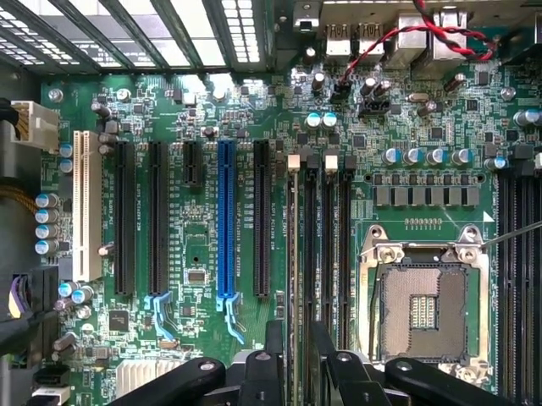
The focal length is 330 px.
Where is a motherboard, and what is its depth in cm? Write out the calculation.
Pixel: (229, 203)
Opposite edges: (47, 234), (496, 231)
Size in pixels = √((496 - 47)² + (234 - 231)²) = 449 px
Actual size ≈ 26.8 cm
Depth = focal length × actual size / size in pixels = 330 × 26.8 / 449 = 19.7 cm
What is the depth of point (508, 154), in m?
0.196
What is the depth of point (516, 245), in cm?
19.5
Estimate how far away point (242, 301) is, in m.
0.200
